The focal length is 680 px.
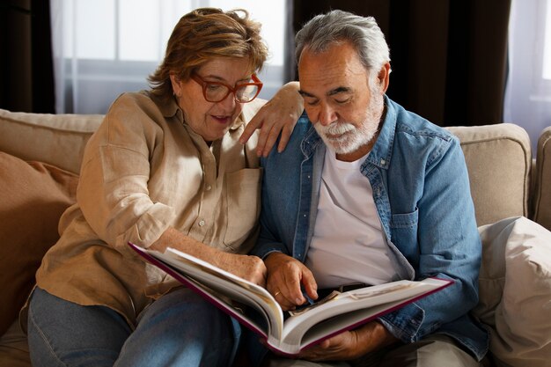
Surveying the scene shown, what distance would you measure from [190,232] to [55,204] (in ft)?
1.73

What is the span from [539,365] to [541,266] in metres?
0.23

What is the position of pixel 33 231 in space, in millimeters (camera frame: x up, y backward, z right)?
(-141, -1979, -702)

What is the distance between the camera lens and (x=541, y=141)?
6.74 feet

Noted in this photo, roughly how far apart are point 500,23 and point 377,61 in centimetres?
104

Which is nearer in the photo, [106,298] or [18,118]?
[106,298]

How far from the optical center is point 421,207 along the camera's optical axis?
169 cm

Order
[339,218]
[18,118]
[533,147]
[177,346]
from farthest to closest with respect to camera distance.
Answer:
[533,147], [18,118], [339,218], [177,346]

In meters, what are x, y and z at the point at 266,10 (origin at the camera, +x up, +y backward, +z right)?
(0.70, -2.76, -0.04)

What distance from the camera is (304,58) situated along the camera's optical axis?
1.65 metres

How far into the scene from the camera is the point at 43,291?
69.0 inches

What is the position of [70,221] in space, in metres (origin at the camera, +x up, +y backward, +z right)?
(-0.10, -1.87, -0.56)

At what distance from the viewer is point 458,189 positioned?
1672mm

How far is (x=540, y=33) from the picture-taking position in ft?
8.34

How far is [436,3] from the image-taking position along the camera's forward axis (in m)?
2.48

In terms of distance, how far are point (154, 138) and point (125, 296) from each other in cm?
41

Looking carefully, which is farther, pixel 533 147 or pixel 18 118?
pixel 533 147

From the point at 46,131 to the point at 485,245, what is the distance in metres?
1.41

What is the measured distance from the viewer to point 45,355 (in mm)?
1614

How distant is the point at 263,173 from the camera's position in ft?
6.19

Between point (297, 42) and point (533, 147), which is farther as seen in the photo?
point (533, 147)

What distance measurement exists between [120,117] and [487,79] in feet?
4.69

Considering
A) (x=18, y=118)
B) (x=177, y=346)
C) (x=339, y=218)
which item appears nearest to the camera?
(x=177, y=346)
